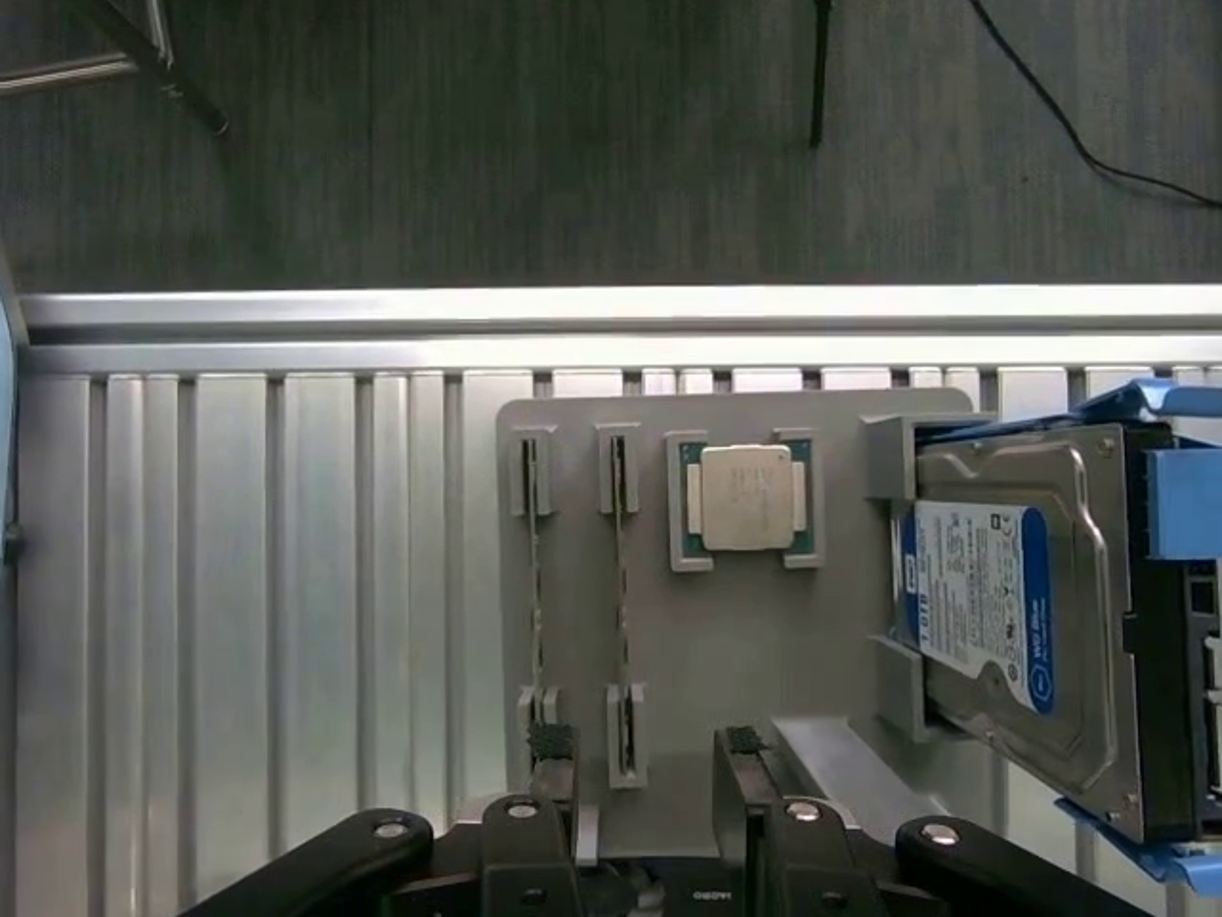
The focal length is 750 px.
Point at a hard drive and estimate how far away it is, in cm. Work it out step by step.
Position in the image: (1054, 635)
Endpoints: (1027, 434), (1065, 793)
Apparent span = √((1065 - 1027)² + (793 - 434)²) = 361 px
True span ≈ 10.0 cm
Depth = focal length · true span / apparent span = 750 · 10.0 / 361 = 20.8 cm
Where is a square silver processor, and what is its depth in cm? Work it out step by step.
Position in the image: (745, 482)
Endpoints: (746, 446), (746, 549)
Apparent span = 549 - 446 = 103 px
True span ≈ 4.3 cm
Depth = focal length · true span / apparent span = 750 · 4.3 / 103 = 31.3 cm
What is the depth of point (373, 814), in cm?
10.0
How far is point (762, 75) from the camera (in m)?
1.203
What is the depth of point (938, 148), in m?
1.207
